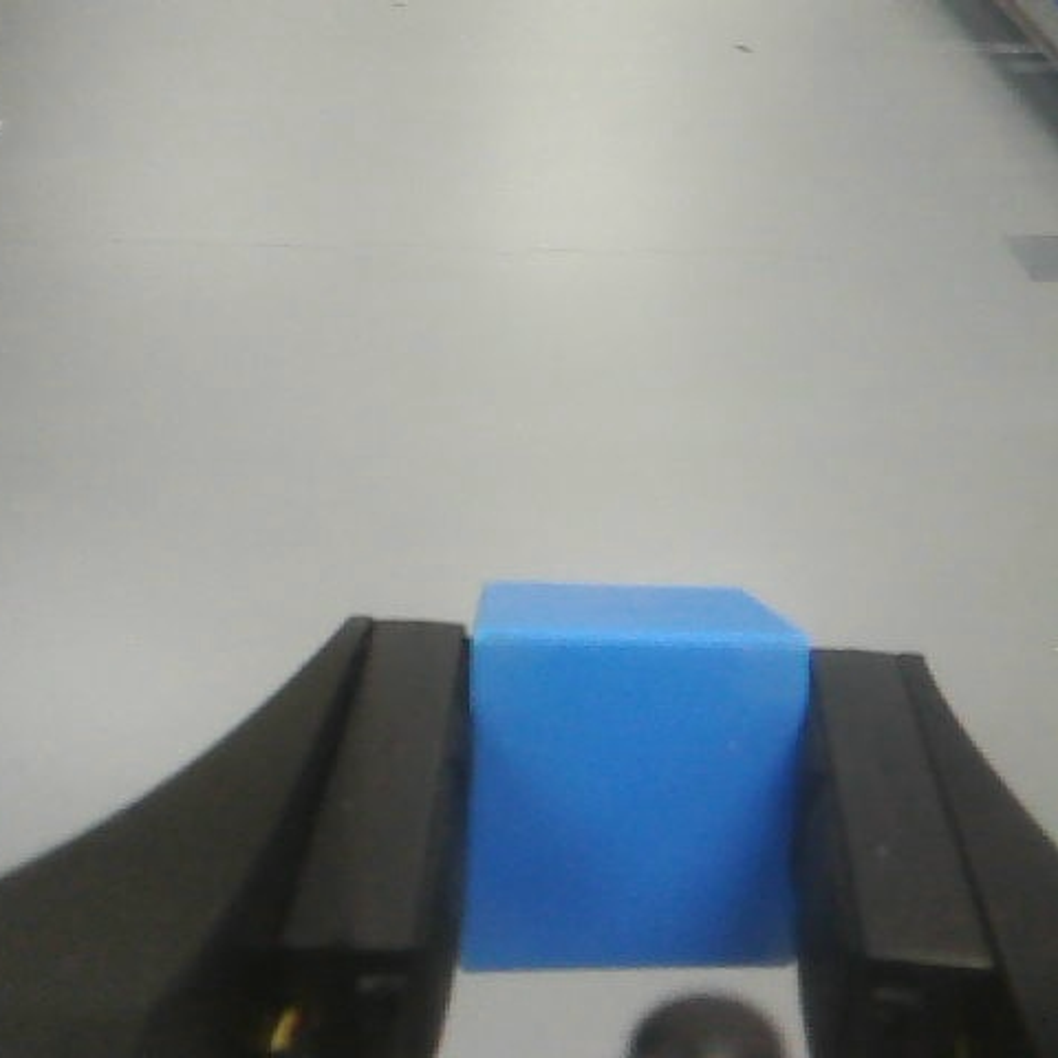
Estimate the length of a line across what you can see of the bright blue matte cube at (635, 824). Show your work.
Physical size ≈ 4.1 cm
Endpoints: (631, 967), (643, 588)
Size in the image = sqrt((643 - 631)^2 + (967 - 588)^2) = 379 px
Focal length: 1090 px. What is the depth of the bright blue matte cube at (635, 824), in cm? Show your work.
Depth = focal length * physical size / size in the image = 1090 * 4.1 / 379 = 11.8 cm
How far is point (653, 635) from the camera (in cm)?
10.9
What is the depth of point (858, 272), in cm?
188.2
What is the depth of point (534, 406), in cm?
156.6
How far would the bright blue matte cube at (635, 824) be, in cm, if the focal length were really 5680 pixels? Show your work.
Depth = focal length * physical size / size in the image = 5680 * 4.1 / 379 = 61.4 cm
